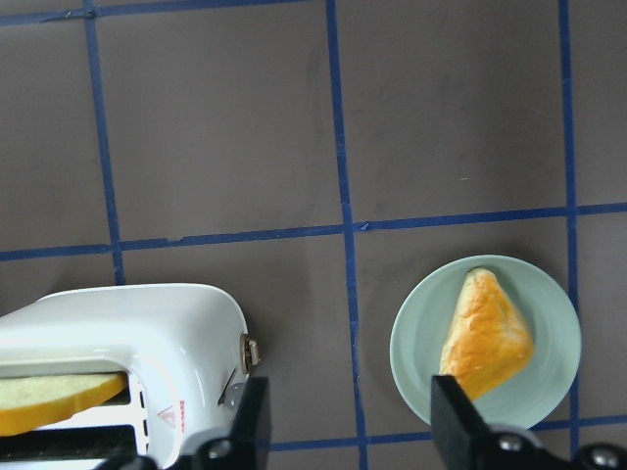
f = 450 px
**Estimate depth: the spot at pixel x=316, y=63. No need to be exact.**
46 cm.

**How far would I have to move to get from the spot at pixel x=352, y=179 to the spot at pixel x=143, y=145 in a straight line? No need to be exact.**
22 cm.

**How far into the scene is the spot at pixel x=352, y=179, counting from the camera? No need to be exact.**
47 cm.

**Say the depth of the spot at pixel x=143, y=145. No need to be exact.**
47 cm.

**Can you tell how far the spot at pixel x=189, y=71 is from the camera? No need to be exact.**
46 cm.

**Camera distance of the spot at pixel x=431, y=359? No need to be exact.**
48 cm.

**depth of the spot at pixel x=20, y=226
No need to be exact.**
47 cm.

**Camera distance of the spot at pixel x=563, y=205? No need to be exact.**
48 cm.

